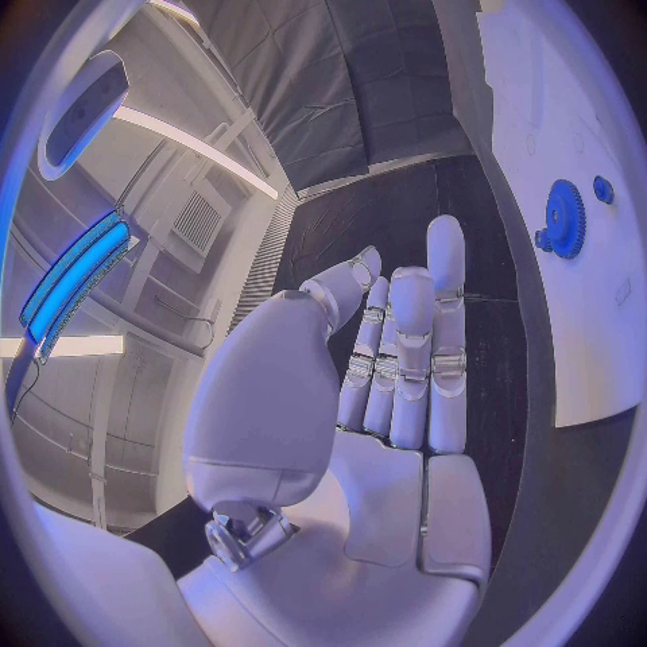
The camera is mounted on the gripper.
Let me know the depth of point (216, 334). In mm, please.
Somewhere near 1379mm.
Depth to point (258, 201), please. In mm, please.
Approximately 2065mm.
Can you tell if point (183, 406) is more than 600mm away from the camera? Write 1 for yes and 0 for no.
1
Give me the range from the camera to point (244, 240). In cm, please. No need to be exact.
The depth is 181cm.
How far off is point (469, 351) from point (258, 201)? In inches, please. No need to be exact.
Just about 98in.
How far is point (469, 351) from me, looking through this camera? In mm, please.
544mm, roughly.
